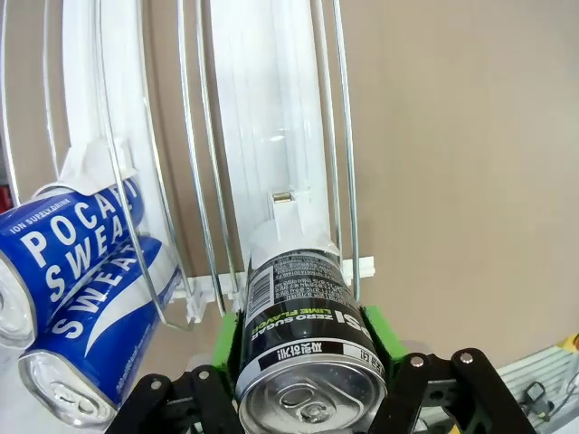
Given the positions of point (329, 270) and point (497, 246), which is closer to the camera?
point (329, 270)

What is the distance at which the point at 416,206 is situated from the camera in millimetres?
237

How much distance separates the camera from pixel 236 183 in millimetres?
214

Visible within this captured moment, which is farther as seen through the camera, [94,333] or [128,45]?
[128,45]

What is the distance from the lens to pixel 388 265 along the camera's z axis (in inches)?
9.92

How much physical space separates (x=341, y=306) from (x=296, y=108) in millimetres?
136

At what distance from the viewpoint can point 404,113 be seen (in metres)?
0.212

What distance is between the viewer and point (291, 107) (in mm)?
201

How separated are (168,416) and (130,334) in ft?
0.203

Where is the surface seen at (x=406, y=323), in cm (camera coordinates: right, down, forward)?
(9.9, 8.0, 27.4)

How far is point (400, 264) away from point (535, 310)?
197 millimetres

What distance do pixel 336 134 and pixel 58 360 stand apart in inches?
8.05

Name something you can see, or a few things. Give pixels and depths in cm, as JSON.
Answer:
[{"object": "dispenser", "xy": [272, 136], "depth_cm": 20.7}, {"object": "black can", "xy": [303, 299], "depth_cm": 12.2}]

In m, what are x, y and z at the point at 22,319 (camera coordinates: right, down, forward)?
(-0.105, 0.033, 0.091)

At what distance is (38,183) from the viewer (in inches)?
8.09

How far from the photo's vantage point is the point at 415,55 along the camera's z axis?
0.197 metres

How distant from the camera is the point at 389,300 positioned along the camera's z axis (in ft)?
0.866

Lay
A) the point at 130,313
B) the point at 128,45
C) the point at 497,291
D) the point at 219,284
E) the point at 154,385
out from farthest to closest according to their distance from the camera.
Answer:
the point at 497,291 > the point at 219,284 > the point at 128,45 > the point at 130,313 > the point at 154,385
